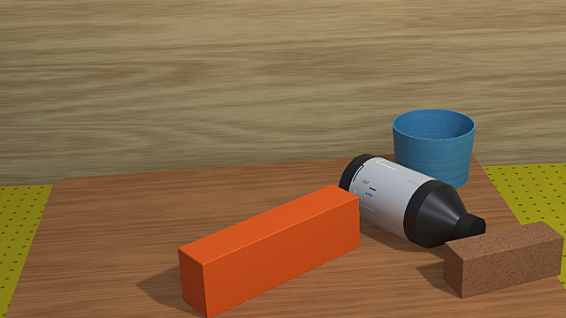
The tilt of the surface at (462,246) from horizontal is 0 degrees.
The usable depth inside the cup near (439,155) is 6.1 cm.
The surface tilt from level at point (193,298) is 90 degrees.
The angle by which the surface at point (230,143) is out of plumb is 0 degrees.
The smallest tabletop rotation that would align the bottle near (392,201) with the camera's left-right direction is 49 degrees.
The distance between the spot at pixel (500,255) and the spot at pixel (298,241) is 18.3 cm.
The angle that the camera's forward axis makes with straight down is 65 degrees.
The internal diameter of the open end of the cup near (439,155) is 8.9 cm.
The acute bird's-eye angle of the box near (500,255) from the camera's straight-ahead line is 72 degrees.
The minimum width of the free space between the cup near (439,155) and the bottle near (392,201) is 4.2 cm.
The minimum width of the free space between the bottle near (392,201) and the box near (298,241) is 2.1 cm.
